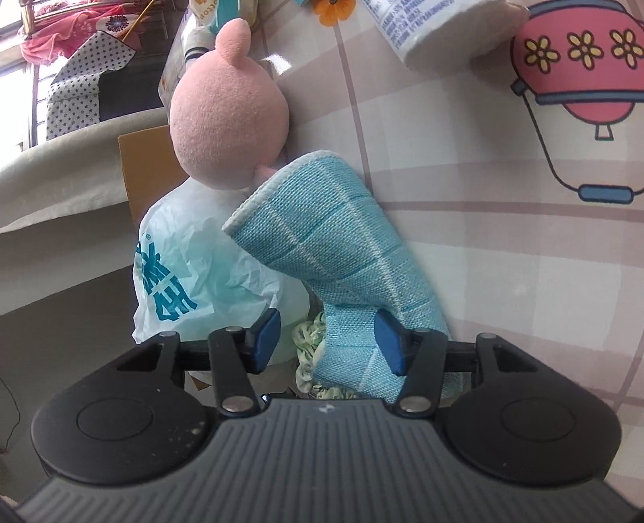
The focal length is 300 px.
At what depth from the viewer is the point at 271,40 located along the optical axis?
0.176 meters

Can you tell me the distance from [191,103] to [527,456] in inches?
7.74

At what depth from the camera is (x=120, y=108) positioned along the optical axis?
86.7 centimetres

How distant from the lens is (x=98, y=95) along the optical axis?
785 millimetres

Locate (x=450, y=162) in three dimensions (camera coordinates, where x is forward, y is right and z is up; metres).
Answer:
(0.117, 0.052, 0.036)

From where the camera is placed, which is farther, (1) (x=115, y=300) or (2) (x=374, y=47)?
(1) (x=115, y=300)

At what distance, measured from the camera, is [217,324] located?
0.179 meters

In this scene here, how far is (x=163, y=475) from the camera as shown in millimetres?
33

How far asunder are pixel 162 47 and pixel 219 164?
5.655ft

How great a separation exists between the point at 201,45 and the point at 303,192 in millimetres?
155

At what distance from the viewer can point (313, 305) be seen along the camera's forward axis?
0.216 meters

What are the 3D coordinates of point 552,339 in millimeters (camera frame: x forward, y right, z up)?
(99, 97, -40)

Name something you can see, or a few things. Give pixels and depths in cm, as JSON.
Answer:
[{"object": "pink plush toy", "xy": [230, 133], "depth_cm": 15.2}, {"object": "cardboard box", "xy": [153, 169], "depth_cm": 31.7}, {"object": "white plastic bag", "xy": [193, 274], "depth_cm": 18.5}, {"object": "blue cloth", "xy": [342, 258], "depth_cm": 12.3}, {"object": "checked tablecloth", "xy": [503, 290], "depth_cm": 11.5}]

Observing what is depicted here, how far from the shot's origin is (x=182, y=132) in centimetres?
15.6

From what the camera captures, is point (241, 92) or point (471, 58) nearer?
point (471, 58)

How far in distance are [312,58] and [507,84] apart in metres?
0.114

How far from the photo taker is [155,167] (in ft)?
1.044

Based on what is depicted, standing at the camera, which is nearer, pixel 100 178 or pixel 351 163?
pixel 351 163
